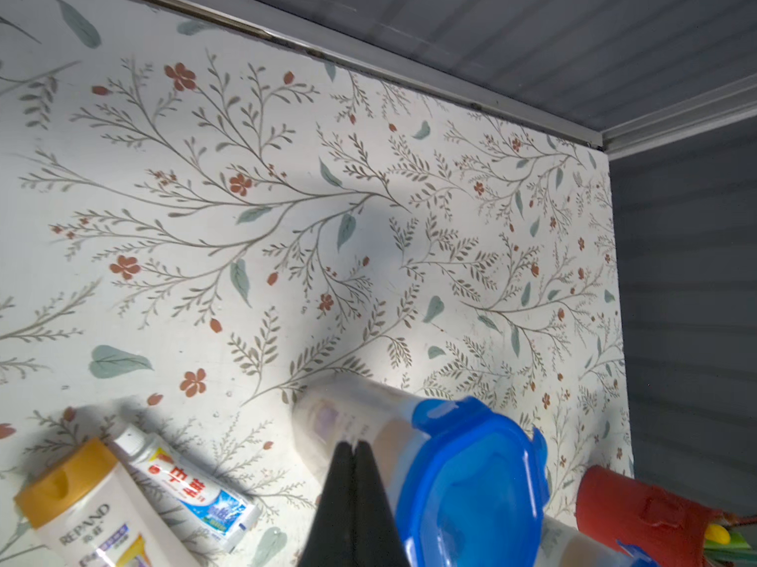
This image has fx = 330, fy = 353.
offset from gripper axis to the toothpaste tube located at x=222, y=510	left 8.2cm, then down 14.1cm
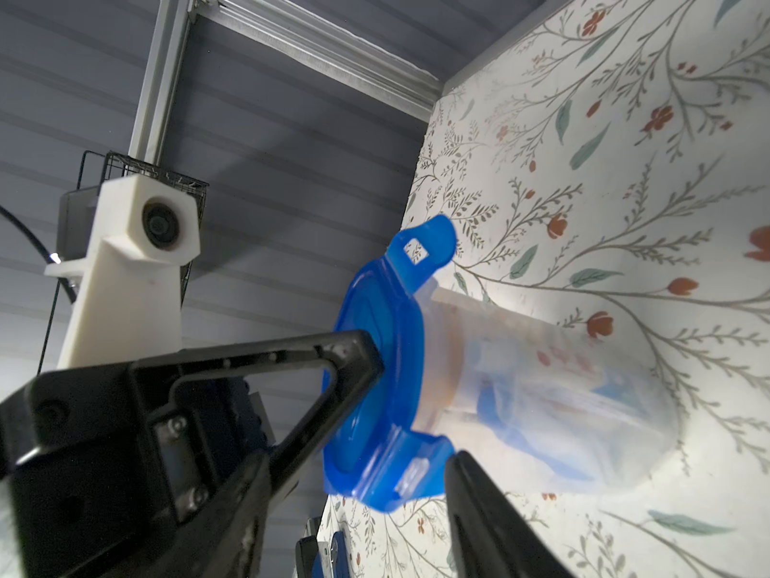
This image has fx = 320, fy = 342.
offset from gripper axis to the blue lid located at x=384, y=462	right 0.6cm, then up 0.2cm
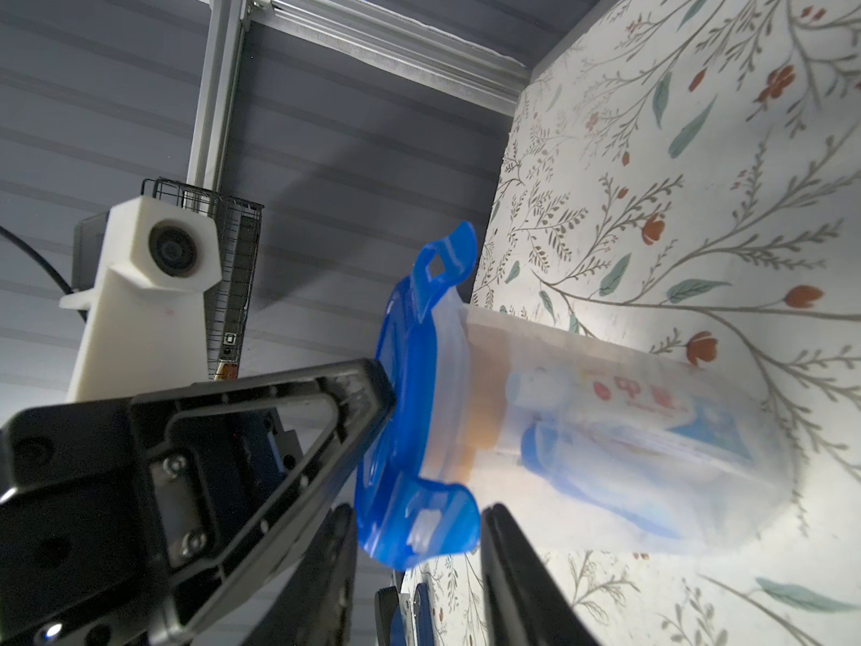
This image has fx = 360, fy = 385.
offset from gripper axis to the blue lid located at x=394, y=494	left 0.8cm, then up 0.9cm
